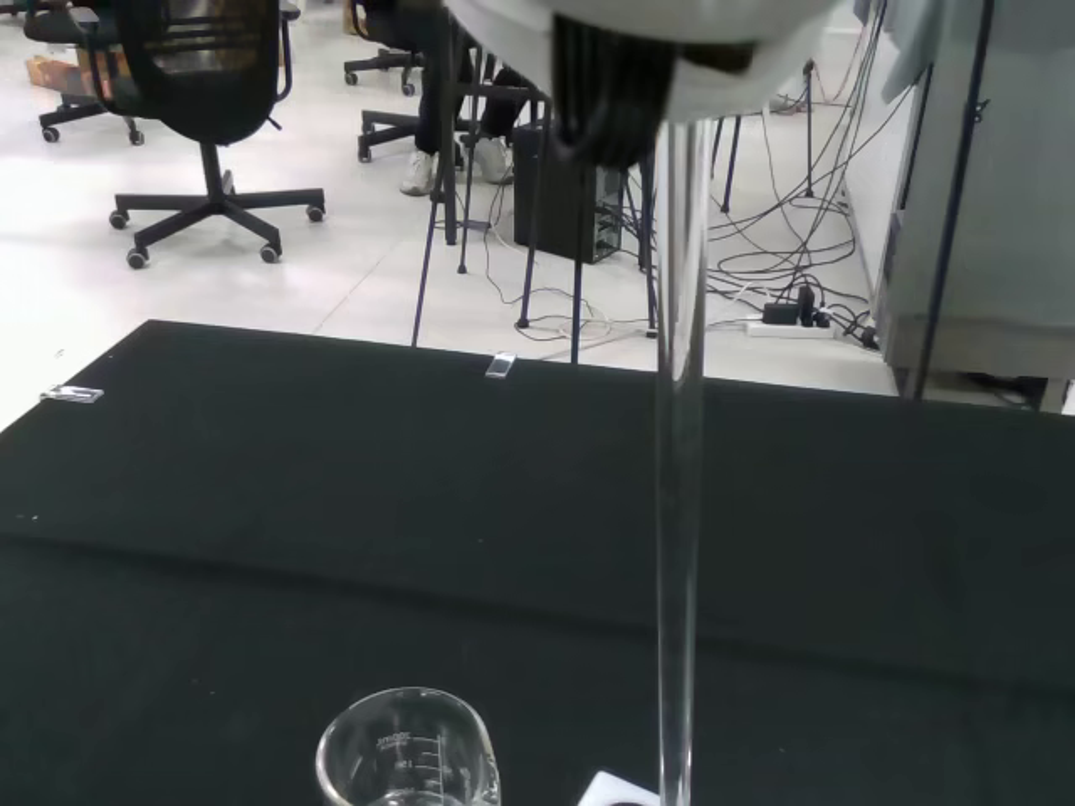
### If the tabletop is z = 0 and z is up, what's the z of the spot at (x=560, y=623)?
about 0 millimeters

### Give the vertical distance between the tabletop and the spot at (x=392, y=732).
about 83 millimeters

